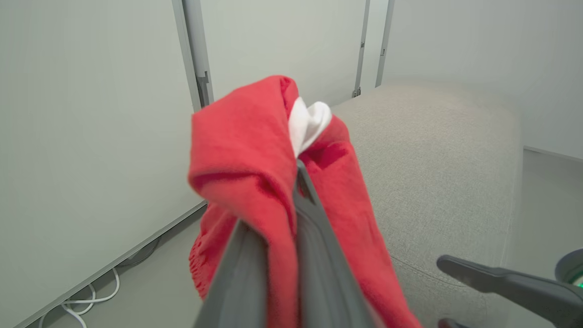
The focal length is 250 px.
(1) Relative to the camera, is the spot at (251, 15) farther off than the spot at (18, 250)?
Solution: yes
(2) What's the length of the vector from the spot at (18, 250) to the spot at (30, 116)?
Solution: Around 0.284 m, point to point.
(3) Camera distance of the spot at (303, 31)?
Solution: It's roughly 0.966 m from the lens.
